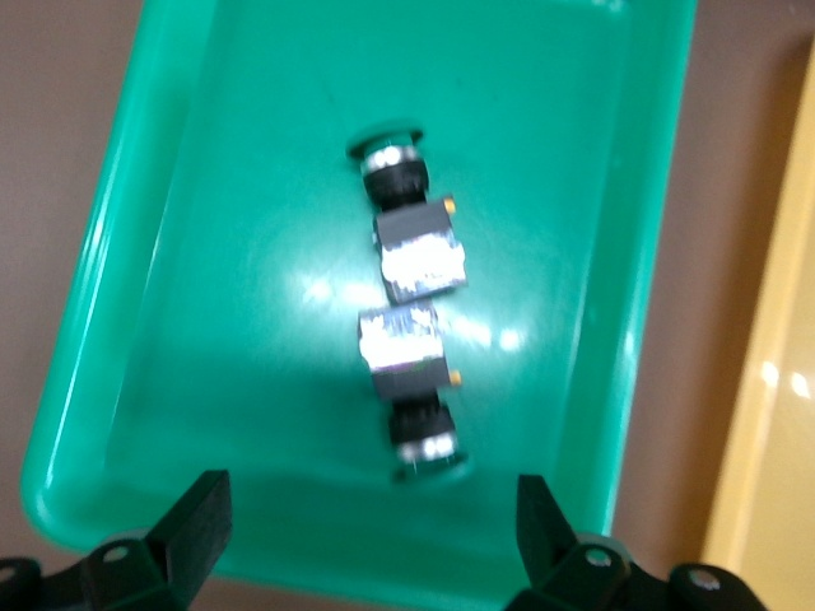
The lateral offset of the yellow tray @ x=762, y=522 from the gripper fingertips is 0.186m right.
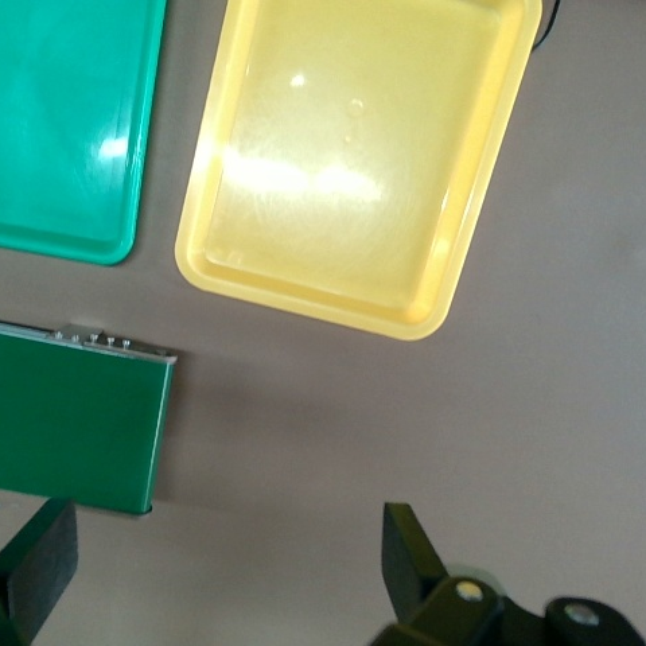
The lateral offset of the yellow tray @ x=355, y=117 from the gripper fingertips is 0.096m right.
